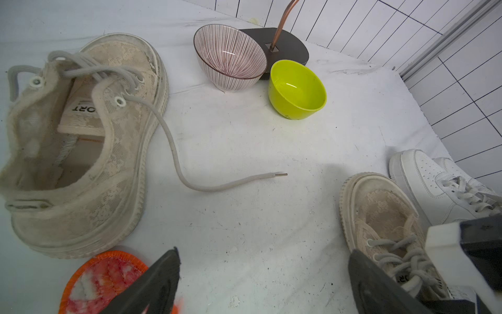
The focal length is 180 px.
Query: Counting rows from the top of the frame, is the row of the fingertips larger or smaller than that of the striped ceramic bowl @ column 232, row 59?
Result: The row number is larger for the fingertips.
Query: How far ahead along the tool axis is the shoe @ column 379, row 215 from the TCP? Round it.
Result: The gripper's remaining advance to be level with the shoe @ column 379, row 215 is 13 centimeters.
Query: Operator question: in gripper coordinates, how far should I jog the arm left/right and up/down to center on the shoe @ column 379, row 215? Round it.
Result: To line the gripper up with the shoe @ column 379, row 215 in its own frame, it should move 18 centimeters to the right and 10 centimeters down.
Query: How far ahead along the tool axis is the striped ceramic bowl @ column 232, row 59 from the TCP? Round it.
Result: The gripper's remaining advance to be level with the striped ceramic bowl is 29 centimeters.
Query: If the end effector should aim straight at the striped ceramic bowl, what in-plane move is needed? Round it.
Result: For a straight-on approach to the striped ceramic bowl, shift the end effector 4 centimeters to the left and 9 centimeters up.
